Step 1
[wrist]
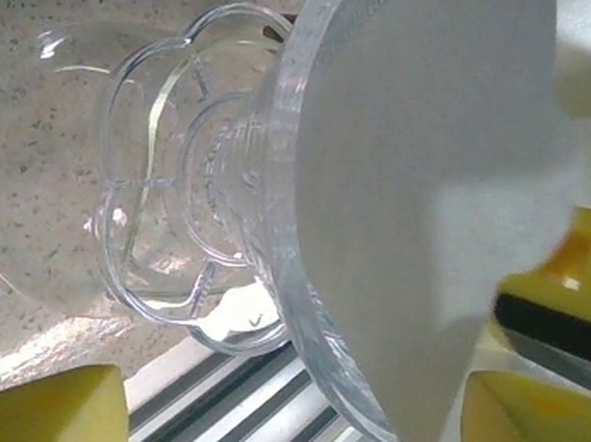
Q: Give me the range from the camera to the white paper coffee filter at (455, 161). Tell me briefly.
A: That's 10.0 centimeters.
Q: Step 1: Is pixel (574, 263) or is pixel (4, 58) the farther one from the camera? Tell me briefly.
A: Farther: pixel (4, 58)
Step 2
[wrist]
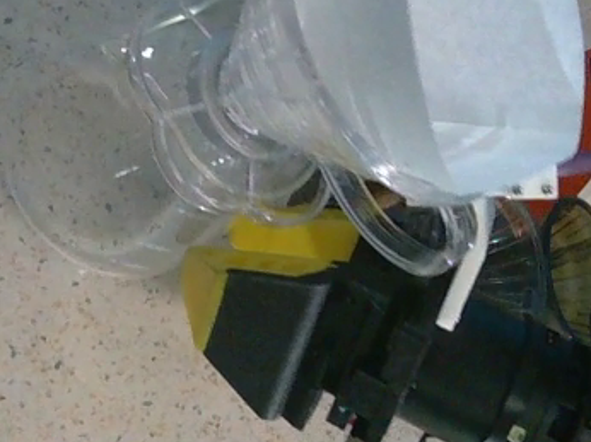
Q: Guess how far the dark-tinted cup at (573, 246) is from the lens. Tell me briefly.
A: Roughly 49.3 centimeters from the viewpoint.
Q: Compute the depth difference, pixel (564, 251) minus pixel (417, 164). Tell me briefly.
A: Roughly 34.4 centimeters.
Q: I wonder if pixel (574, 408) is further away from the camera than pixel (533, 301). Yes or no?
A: No.
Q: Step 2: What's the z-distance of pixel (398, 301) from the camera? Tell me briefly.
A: I'd say 23.6 centimeters.
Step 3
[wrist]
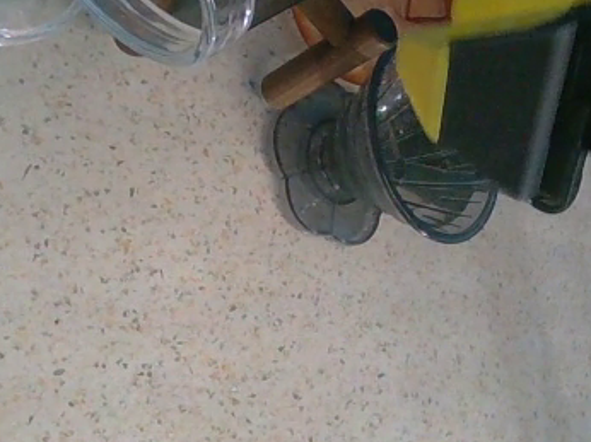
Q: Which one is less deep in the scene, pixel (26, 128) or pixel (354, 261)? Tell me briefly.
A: Pixel (26, 128) is closer.
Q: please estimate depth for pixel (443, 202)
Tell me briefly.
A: Looks like 35.6 centimeters.
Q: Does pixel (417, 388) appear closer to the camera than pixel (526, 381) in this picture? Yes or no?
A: Yes.
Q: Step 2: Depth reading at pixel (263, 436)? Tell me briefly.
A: Close to 35.7 centimeters.
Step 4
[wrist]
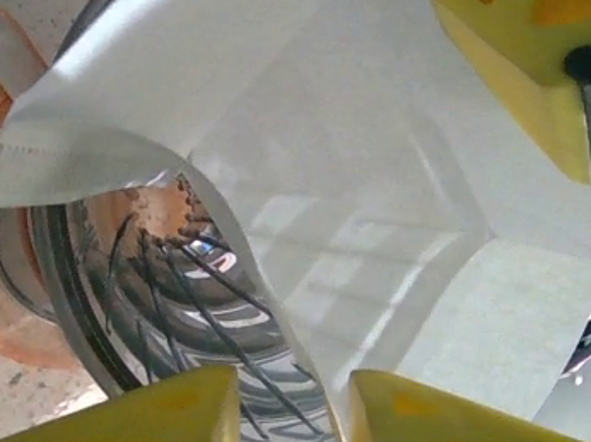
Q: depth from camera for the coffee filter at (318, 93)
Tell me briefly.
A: Somewhere near 13.5 centimeters.
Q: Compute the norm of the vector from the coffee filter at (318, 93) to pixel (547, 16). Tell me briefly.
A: Straight line: 5.1 centimeters.
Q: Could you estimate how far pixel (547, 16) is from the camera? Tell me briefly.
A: Pixel (547, 16) sits about 9.5 centimeters away.
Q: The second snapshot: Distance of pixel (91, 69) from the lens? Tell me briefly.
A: I'd estimate 31.8 centimeters.
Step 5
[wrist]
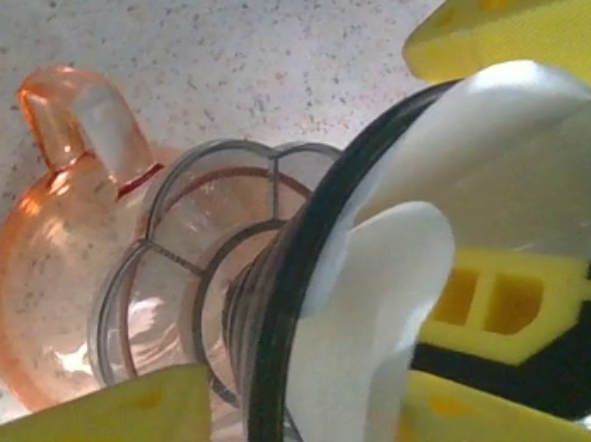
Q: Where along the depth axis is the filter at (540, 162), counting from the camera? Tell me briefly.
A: The filter at (540, 162) sits about 12.5 centimeters away.
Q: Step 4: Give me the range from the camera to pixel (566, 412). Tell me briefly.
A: Estimated at 44.5 centimeters.
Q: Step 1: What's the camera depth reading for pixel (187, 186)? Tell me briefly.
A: Looks like 29.7 centimeters.
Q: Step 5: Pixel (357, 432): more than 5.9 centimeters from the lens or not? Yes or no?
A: Yes.
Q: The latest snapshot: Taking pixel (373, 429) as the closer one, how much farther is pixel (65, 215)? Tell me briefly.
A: It's 14.9 centimeters deeper.
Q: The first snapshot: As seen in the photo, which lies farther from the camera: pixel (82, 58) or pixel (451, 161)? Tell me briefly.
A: That's pixel (82, 58).
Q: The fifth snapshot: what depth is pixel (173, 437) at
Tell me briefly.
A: Pixel (173, 437) sits about 7.4 centimeters away.
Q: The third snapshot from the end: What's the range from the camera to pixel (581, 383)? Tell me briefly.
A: It's about 56.6 centimeters away.
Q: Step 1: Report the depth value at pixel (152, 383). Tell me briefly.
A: I'd estimate 30.2 centimeters.
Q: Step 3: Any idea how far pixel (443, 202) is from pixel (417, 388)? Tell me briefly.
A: Roughly 13.1 centimeters in a straight line.
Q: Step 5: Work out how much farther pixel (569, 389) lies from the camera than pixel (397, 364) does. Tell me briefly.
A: 2.2 centimeters farther.
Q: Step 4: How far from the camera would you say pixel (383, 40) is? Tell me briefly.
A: 12.3 centimeters from the camera.
